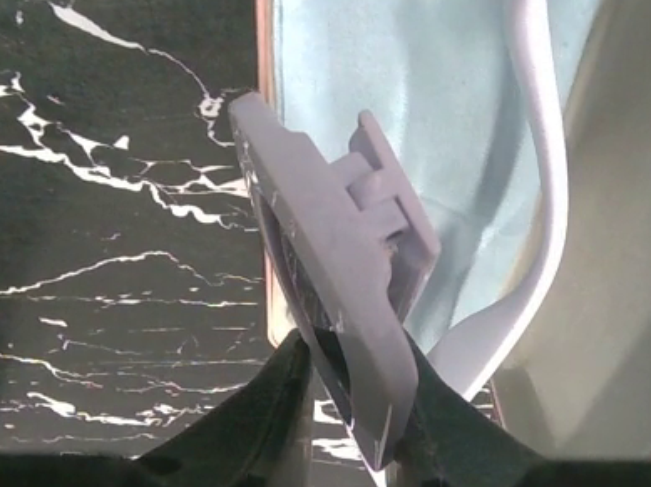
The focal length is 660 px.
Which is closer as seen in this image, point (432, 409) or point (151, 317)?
point (432, 409)

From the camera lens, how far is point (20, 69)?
0.491 feet

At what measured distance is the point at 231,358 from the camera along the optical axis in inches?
9.68

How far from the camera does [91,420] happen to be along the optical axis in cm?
28.1

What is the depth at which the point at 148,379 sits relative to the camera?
0.26 m

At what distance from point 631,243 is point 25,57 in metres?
0.14

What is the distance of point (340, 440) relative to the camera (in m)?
0.30

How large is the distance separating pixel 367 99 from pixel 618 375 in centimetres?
8.0

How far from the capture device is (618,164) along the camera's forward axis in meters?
0.14

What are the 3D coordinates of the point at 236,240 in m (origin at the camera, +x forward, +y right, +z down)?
(0.196, -0.026, -0.001)

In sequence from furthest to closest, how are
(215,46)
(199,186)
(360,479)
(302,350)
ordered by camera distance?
(360,479) > (199,186) > (215,46) > (302,350)

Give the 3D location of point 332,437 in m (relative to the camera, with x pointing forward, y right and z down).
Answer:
(0.301, 0.003, 0.089)

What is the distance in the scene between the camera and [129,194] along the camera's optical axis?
0.18 meters

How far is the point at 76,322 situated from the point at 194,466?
168 mm

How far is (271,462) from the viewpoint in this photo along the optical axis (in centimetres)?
7.2

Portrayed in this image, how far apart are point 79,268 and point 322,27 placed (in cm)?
11.3

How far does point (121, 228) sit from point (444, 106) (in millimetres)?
98

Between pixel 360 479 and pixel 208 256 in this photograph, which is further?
pixel 360 479

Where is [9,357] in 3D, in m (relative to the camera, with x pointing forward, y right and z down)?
(0.240, -0.114, 0.041)

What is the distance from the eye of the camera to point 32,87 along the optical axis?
0.504 feet

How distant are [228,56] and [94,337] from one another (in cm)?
12.7

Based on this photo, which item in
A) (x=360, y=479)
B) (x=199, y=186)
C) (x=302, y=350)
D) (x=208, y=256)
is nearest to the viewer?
(x=302, y=350)
